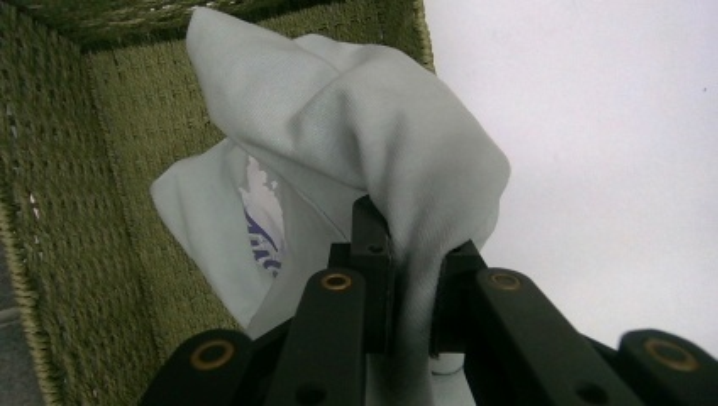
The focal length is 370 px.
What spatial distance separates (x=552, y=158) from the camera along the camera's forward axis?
333mm

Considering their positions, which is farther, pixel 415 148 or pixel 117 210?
pixel 117 210

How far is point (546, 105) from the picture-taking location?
1.081 ft

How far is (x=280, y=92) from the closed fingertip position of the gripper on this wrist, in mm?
57

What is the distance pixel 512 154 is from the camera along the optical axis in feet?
1.09

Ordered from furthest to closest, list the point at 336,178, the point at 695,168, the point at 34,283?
1. the point at 695,168
2. the point at 34,283
3. the point at 336,178

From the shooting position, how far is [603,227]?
33.9 centimetres

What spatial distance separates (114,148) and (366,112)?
29.2 centimetres

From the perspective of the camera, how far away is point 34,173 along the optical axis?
224 mm

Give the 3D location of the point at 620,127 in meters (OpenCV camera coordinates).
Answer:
(0.239, -0.069, 0.334)

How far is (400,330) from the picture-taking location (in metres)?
0.09

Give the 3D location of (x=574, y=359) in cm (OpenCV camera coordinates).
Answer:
(3.1, 2.3, 5.3)

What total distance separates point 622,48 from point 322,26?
26.9cm

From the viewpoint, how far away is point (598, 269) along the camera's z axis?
13.46 inches

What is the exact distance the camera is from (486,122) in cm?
32.8

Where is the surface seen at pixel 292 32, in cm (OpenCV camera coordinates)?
(-5.6, -14.2, 30.5)

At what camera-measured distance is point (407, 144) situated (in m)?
0.09

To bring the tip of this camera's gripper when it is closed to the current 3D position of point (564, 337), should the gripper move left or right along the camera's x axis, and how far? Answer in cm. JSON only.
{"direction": "right", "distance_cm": 2.3}

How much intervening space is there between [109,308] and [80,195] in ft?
0.28

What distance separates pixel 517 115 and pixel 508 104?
13mm

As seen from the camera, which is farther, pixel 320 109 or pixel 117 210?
pixel 117 210

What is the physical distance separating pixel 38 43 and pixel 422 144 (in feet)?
0.99

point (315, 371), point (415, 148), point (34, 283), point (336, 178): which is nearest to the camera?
point (315, 371)

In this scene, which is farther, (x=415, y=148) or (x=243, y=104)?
(x=243, y=104)

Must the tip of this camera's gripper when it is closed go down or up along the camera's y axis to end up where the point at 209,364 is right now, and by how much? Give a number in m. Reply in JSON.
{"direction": "down", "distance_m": 0.017}

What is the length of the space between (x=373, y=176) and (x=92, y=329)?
25.0cm

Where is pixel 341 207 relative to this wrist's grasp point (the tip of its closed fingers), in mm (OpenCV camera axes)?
(-16, -6, 17)
